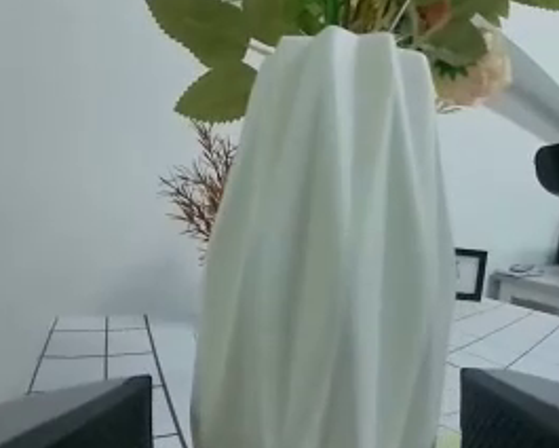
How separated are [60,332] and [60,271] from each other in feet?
0.625

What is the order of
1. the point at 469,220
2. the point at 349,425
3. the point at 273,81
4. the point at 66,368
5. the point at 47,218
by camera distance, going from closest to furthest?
1. the point at 349,425
2. the point at 273,81
3. the point at 66,368
4. the point at 47,218
5. the point at 469,220

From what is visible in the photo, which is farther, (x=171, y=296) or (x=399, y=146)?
(x=171, y=296)

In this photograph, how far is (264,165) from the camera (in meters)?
0.069

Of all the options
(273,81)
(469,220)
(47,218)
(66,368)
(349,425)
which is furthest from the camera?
(469,220)

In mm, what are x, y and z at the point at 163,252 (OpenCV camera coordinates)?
(-209, 51, 561)

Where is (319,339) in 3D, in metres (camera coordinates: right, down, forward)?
(0.007, 0.022, 0.059)

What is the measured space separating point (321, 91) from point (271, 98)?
15mm

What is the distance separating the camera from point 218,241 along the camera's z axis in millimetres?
75

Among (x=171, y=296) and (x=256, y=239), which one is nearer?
(x=256, y=239)

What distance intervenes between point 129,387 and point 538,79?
141.8 cm

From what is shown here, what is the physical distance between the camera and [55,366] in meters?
0.272

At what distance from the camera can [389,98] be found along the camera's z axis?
0.067m

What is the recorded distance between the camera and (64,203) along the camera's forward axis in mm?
493

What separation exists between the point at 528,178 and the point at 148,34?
1387 mm

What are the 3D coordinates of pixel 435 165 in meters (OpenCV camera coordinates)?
(0.035, -0.013, 0.065)

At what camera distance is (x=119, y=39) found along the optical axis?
501 mm

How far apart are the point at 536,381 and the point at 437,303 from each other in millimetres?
33

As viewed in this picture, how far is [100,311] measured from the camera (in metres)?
0.523

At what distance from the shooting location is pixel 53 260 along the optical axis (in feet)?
1.611

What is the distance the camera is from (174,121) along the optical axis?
1.818ft

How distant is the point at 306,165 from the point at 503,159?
1.233 metres

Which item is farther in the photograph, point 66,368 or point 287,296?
point 66,368
